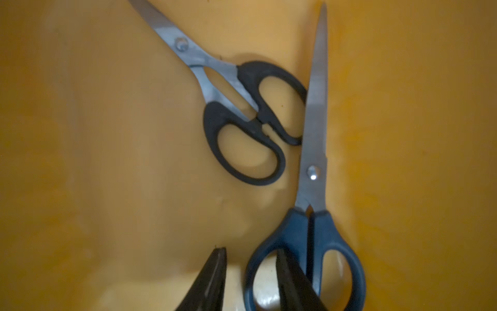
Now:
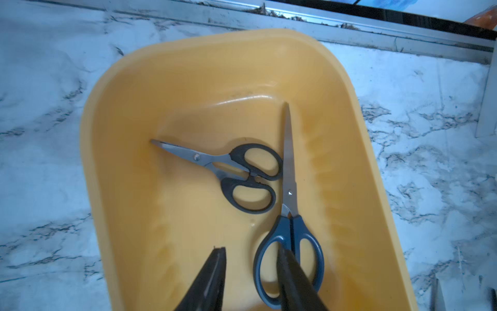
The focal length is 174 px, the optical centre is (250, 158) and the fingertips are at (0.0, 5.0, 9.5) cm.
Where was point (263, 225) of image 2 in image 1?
[259, 209]
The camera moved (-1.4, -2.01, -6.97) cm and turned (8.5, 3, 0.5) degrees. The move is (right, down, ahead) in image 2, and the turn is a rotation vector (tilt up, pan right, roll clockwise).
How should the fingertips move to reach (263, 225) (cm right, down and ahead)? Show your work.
In image 1: (259, 209)
Lens distortion: small
With the camera's turn undone = (259, 209) rotated by (-8.5, -3, -0.5) degrees = (251, 238)
Parallax in y = 238 − 225 = 13 px
Pixels from centre = 238 − 158 = 80 px
Depth = (focal length × move down − pixels from centre × move ahead) ÷ parallax = (174 × (-2.01) − 80 × (-6.97)) ÷ 13 = (-349.74 − (-557.6)) ÷ 13 = 207.86 ÷ 13 = 16.0 cm
Right of the camera ≈ 1.2 cm
Down from the camera ≈ 5.7 cm
From the fingertips = (right, down, depth) − fingertips = (1.2, 5.7, 16.0) − (0.0, 5.0, 9.5) = (1.2, 0.7, 6.5) cm
Between the fingers? no
